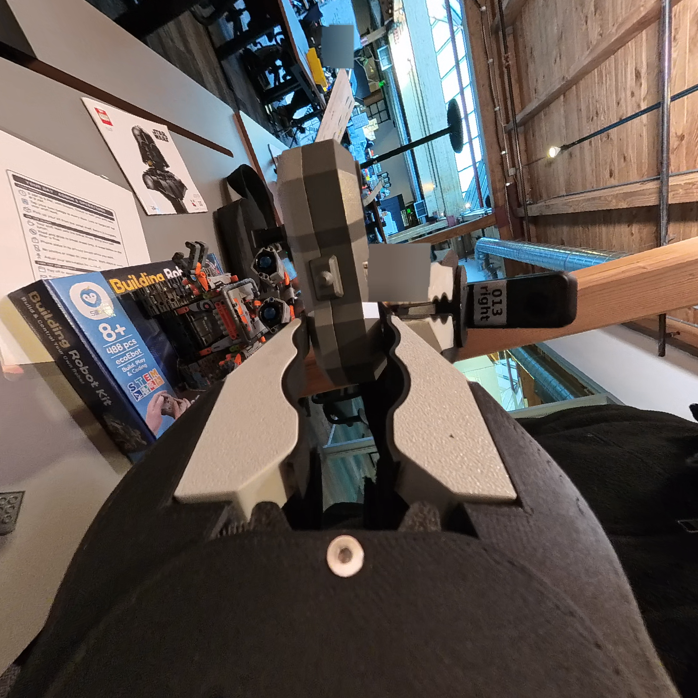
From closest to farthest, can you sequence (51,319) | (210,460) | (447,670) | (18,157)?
(447,670), (210,460), (51,319), (18,157)

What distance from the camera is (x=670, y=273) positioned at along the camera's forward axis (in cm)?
94.0

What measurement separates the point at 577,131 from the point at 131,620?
16.760 feet

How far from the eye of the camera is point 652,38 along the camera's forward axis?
7.891 feet

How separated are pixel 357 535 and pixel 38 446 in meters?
0.422

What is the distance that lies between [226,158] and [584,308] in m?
1.231

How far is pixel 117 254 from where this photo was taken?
451 mm

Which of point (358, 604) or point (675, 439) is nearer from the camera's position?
point (358, 604)

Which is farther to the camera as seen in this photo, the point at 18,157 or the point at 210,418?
the point at 18,157

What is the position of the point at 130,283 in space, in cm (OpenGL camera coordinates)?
(-29.3, 8.7, -39.5)

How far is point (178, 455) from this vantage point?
0.070m

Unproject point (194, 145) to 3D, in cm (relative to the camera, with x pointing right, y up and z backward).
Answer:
(-37.8, 49.5, -72.3)

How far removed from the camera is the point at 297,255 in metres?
0.121

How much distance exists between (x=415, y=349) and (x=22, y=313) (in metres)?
0.437

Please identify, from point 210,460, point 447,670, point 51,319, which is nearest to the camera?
point 447,670

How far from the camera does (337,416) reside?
2.092m

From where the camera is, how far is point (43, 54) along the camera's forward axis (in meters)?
0.420

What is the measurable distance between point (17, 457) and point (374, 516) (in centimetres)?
37.0

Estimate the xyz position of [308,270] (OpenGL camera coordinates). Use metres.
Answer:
(-0.017, 0.033, -0.124)

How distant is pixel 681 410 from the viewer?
2.002m

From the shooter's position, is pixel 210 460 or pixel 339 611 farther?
pixel 210 460

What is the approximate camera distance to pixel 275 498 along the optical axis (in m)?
0.069

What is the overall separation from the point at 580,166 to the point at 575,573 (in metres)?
5.054
